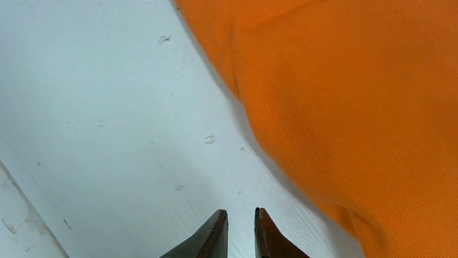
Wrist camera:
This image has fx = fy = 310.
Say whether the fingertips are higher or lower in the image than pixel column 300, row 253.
The fingertips are higher in the image.

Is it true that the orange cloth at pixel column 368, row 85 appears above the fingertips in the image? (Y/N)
Y.

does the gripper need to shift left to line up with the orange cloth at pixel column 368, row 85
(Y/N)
N

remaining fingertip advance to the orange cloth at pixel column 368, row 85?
The forward offset of the orange cloth at pixel column 368, row 85 from the gripper's fingertips along the approach axis is 0.092 metres.

